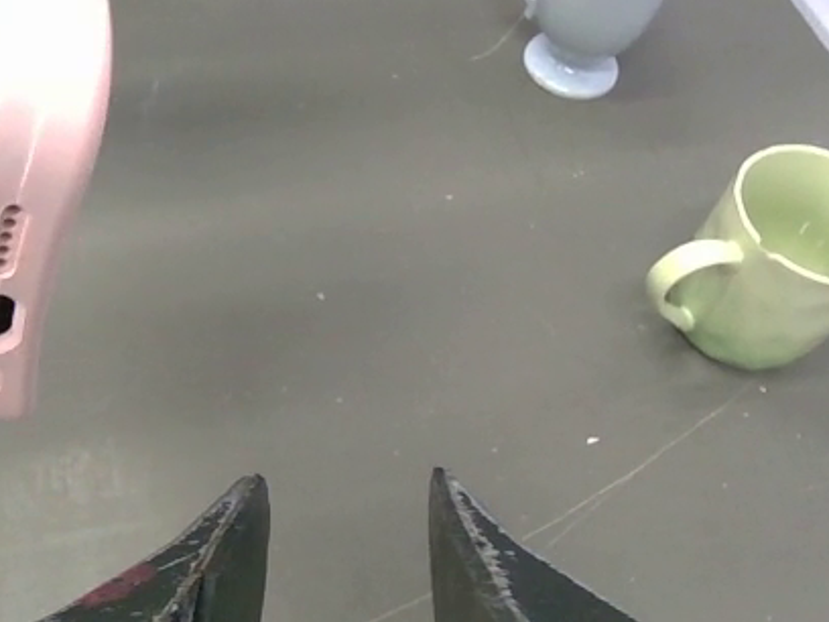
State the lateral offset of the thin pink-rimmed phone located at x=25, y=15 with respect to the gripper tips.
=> Left: 2.9cm
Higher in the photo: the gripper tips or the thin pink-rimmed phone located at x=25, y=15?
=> The thin pink-rimmed phone located at x=25, y=15
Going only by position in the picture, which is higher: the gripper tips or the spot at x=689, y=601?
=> The gripper tips
